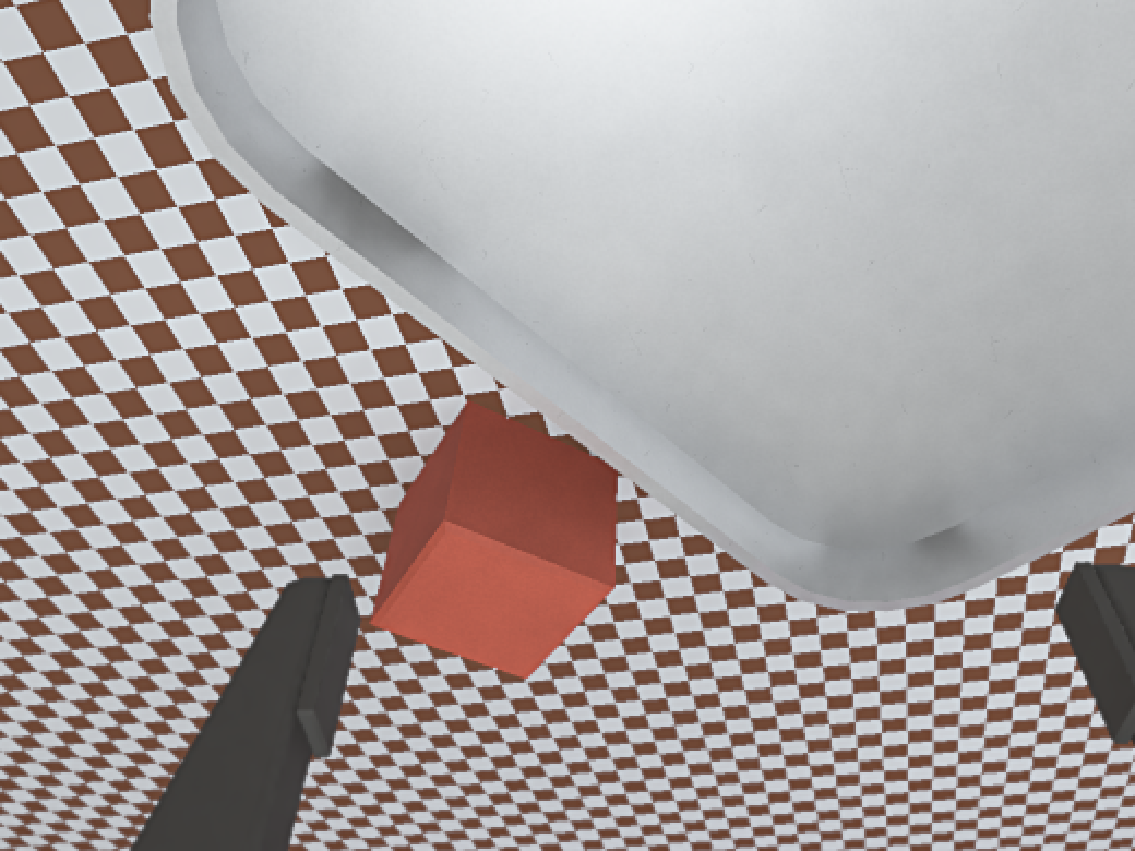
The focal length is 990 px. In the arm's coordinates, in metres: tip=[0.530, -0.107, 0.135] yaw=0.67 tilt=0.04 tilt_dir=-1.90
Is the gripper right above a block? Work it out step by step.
Block: pixel (500, 544)
Where the gripper would land: (689, 282)
Offset right in the picture: about -0.039 m
Offset up in the picture: about -0.041 m
Picture right, in the arm's axes = (cos(yaw), sin(yaw)) = (cos(0.67), sin(0.67)) = (0.784, 0.621)
Picture up, in the arm's axes = (-sin(yaw), cos(yaw)) = (-0.621, 0.784)
Move = offset right * picture right + offset up * picture up = -0.039 * (0.784, 0.621) + (-0.041) * (-0.621, 0.784) = (-0.005, -0.056) m
Goal = tip + move = (0.530, -0.107) + (-0.005, -0.056) = (0.525, -0.163) m
Length of the move = sqrt((-0.005)^2 + (-0.056)^2) = 0.056 m
Lined up (within 0.02 m)? 0.056 >= 0.02, so no
